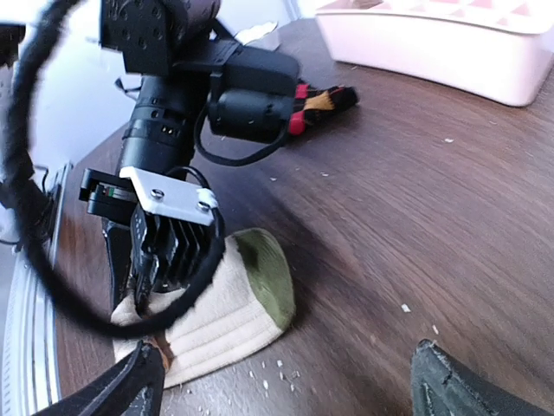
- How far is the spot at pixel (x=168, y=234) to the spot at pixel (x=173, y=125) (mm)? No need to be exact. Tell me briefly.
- roughly 109 millimetres
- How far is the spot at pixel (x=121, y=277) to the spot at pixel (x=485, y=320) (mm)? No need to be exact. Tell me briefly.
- roughly 234 millimetres
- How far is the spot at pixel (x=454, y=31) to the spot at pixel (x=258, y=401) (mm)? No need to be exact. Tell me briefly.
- roughly 331 millimetres
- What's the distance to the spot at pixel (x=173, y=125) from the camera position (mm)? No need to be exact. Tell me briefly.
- 197 millimetres, roughly.
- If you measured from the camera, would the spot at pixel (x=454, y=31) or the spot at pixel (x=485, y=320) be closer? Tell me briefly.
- The spot at pixel (x=485, y=320) is in front.
